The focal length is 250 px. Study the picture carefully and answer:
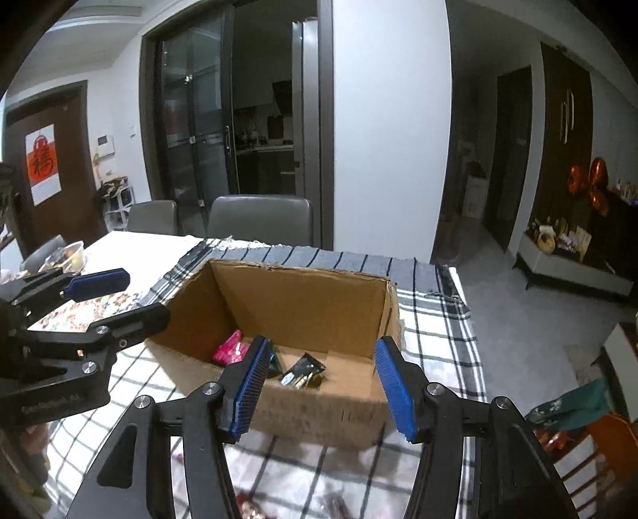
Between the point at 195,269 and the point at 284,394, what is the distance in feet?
1.68

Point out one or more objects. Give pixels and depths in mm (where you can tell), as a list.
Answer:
- open cardboard box (302,303): 300 mm
- pink packet (229,351): 302 mm
- food container (65,255)
- dark packet (302,371): 297 mm

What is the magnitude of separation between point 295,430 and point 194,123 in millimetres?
1881

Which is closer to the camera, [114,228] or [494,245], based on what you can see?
[114,228]

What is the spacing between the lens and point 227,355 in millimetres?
299

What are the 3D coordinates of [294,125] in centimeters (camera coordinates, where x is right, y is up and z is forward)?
(-18.4, 96.3, 136.6)

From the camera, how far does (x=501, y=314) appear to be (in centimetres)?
137.9

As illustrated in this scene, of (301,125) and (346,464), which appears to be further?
(301,125)

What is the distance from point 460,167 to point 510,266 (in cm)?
167.9

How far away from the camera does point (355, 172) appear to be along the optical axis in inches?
47.47

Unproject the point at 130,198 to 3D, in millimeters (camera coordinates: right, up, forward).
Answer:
(-1731, 690, 1642)

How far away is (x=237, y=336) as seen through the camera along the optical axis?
0.32m

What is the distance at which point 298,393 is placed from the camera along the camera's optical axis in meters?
0.15

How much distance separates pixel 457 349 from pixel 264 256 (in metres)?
0.48

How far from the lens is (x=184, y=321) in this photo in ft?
0.82

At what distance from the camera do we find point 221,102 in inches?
47.19

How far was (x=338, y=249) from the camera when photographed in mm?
1503

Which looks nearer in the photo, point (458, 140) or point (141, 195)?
point (141, 195)
